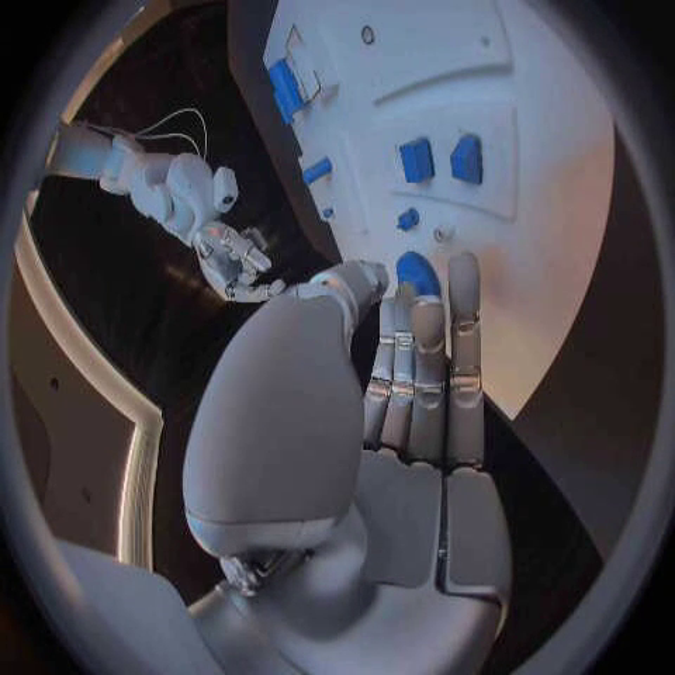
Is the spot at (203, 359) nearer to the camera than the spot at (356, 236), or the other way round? the spot at (356, 236)
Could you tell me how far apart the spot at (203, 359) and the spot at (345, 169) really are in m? around 1.520 m
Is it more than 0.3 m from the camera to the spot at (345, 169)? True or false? false
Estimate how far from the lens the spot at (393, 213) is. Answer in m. around 0.173 m
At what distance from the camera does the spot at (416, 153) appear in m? around 0.093 m
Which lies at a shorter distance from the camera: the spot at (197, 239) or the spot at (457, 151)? the spot at (457, 151)
